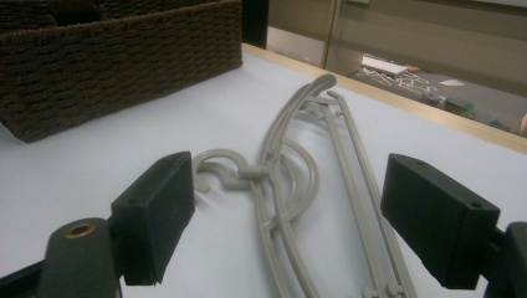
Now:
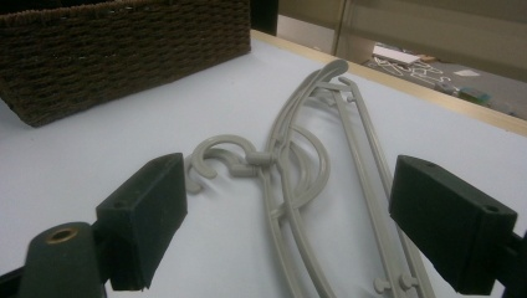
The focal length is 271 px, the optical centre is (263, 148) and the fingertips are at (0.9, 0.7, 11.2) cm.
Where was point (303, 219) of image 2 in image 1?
[294, 230]
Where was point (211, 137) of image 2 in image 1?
[205, 151]
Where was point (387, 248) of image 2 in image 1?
[374, 258]
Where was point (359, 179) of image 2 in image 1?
[347, 190]
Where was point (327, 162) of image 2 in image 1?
[317, 174]
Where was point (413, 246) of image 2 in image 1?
[398, 255]
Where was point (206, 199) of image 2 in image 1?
[200, 212]
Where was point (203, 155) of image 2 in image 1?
[196, 169]
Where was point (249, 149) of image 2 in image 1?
[241, 163]
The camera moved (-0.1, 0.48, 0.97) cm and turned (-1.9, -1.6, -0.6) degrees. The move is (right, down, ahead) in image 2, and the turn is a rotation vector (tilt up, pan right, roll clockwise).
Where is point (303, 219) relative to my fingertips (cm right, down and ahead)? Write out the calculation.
Match in image 1: (294, 230)
Lens distortion: small
With the camera's turn undone = (294, 230) rotated by (1.9, 1.6, 0.6) degrees = (301, 221)
Parallax in x = 301 - 303 = -2 px, too small to triangulate
Depth ≈ 24.1 cm
Right of the camera = (x - centre x) × depth / focal length = (303 - 263) × 24.1 / 271 = 3.6 cm
Down from the camera = (y - centre y) × depth / focal length = (219 - 148) × 24.1 / 271 = 6.3 cm
From the fingertips = (right, down, depth) - fingertips = (3.6, 6.3, 24.1) - (0.9, 0.7, 11.2) = (2.7, 5.6, 12.9) cm
Would closing now pinch that exact spot? no
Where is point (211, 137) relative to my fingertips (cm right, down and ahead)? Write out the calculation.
Match in image 1: (205, 151)
Lens distortion: small
With the camera's turn undone = (205, 151) rotated by (1.9, 1.6, 0.6) degrees = (213, 141)
Parallax in y = 141 - 137 = 4 px, too small to triangulate
Depth ≈ 29.9 cm
Right of the camera ≈ -5.6 cm
Down from the camera ≈ -1.3 cm
From the fingertips = (right, down, depth) - fingertips = (-5.6, -1.3, 29.9) - (0.9, 0.7, 11.2) = (-6.5, -2.0, 18.7) cm
Would closing now pinch that exact spot? no
